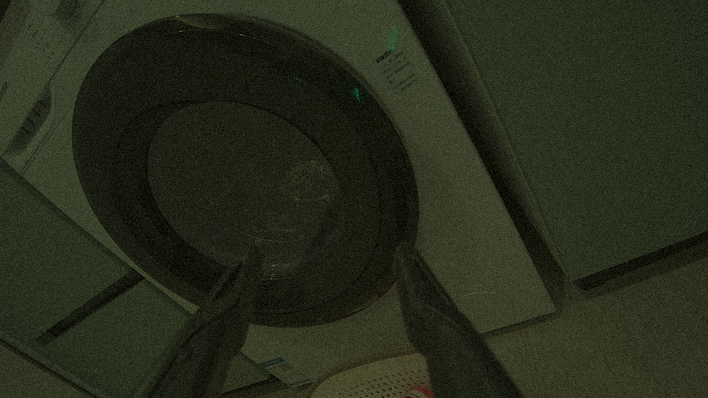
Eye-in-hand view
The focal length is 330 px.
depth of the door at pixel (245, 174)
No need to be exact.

0.48 metres

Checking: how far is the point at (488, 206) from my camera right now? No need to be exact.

0.46 metres

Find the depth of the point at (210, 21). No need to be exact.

0.31 metres

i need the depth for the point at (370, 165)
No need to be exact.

0.40 metres

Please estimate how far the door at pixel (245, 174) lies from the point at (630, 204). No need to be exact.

0.54 metres

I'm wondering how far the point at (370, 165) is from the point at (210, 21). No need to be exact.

0.23 metres

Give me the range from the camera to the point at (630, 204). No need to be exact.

0.46 metres

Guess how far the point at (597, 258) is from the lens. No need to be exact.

0.52 metres

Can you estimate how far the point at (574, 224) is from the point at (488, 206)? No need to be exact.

0.13 metres

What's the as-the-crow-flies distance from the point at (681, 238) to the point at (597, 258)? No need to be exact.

0.12 metres

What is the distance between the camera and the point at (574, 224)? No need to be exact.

0.48 metres

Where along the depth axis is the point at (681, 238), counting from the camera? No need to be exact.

0.50 metres

